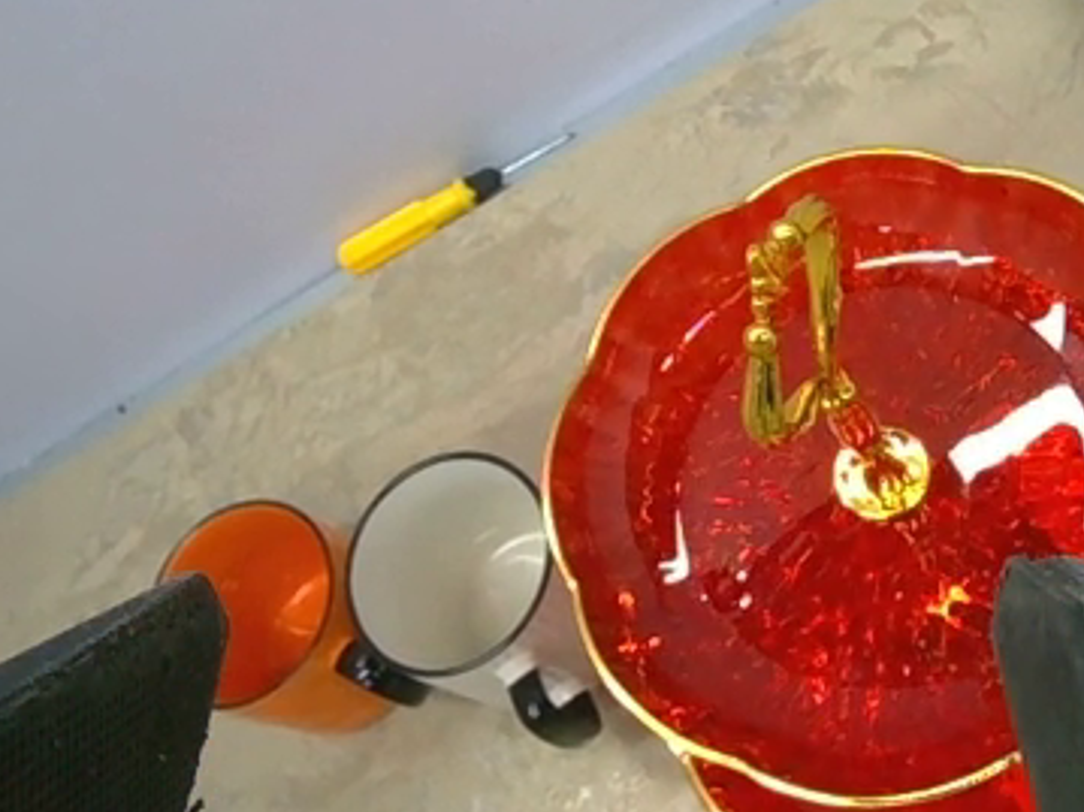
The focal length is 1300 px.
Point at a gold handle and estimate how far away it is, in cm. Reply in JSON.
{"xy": [880, 472], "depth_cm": 31.3}
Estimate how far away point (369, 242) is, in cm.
69.9
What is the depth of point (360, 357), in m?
0.671
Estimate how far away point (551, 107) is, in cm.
69.6
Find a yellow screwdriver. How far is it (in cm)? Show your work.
Pixel: (427, 215)
Endpoints: (340, 265), (567, 133)
Size in the image = √((567 - 340)² + (265 - 133)²) = 263 px
Real size ≈ 14.2 cm
Distance = focal length · real size / size in the image = 1300 · 14.2 / 263 = 70.2 cm
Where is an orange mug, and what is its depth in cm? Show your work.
Pixel: (258, 547)
Endpoints: (203, 518), (342, 729)
Size in the image = √((342 - 203)² + (729 - 518)²) = 253 px
Real size ≈ 10.8 cm
Distance = focal length · real size / size in the image = 1300 · 10.8 / 253 = 55.5 cm
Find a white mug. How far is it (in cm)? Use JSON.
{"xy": [451, 565], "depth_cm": 53.2}
